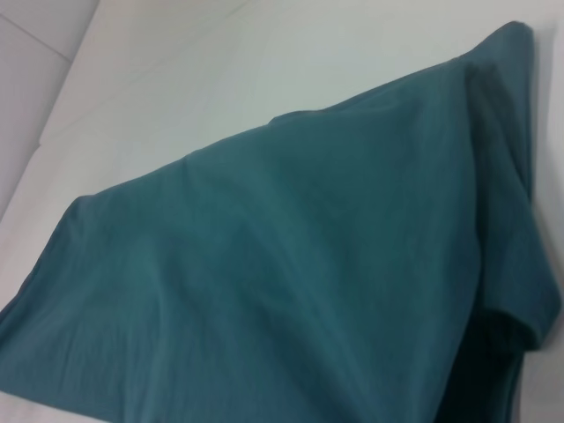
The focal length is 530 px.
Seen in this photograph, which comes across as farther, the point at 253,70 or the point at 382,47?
the point at 253,70

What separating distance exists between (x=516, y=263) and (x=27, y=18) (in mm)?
1082

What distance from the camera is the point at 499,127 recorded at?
0.263 meters

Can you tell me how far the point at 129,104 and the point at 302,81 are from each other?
361 millimetres

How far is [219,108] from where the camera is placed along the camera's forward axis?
49.8 centimetres

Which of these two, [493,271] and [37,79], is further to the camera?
[37,79]

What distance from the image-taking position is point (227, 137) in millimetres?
430

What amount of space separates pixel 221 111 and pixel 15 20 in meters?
0.745

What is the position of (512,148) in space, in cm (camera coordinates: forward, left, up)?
(25.7, -10.8, 3.1)

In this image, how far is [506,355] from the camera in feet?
0.715

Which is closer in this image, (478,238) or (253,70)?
(478,238)

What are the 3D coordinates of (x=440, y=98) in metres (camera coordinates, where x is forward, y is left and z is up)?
(0.293, -0.083, 0.063)

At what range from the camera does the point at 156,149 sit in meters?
0.566

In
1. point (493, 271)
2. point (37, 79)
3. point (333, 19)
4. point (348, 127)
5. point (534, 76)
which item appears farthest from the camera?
point (37, 79)

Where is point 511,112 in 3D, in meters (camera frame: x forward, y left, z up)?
(0.266, -0.111, 0.050)

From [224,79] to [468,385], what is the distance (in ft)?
1.264

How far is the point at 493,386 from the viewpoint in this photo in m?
0.216

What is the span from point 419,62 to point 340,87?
0.208 ft

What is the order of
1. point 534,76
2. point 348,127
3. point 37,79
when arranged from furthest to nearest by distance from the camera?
point 37,79
point 348,127
point 534,76

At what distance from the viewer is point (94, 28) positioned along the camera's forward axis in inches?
41.88

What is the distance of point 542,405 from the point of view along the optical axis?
203 millimetres

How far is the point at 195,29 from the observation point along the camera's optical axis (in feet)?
2.122

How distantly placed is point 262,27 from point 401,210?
1.010 feet
